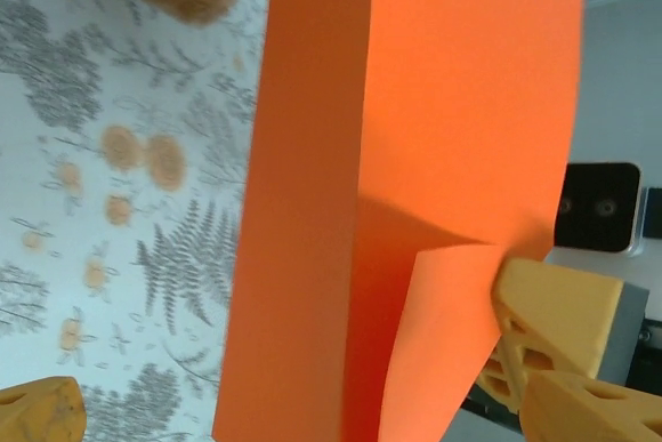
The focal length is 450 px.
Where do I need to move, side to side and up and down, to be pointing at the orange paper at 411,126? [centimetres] right 2.8 centimetres, then up 4.6 centimetres
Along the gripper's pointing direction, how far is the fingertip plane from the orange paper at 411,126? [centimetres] 4.6 centimetres
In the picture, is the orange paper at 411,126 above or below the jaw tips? above
